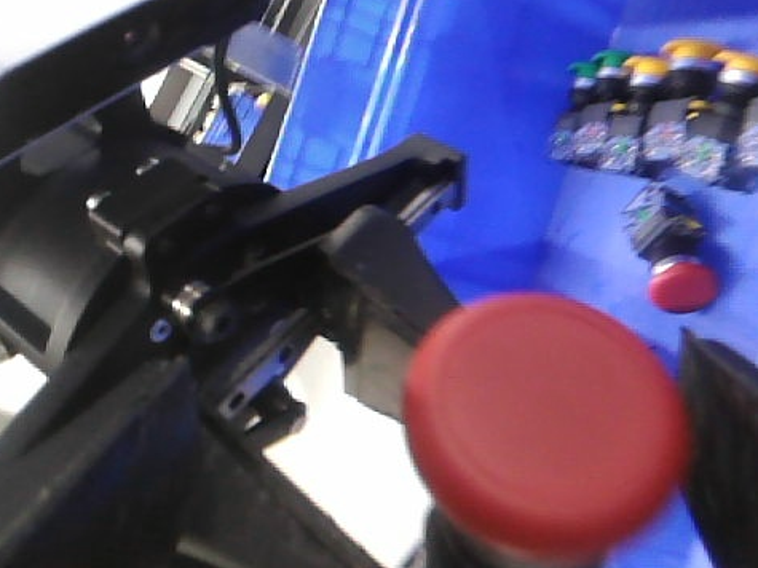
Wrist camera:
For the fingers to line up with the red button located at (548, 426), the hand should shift 0.6 in to the right.
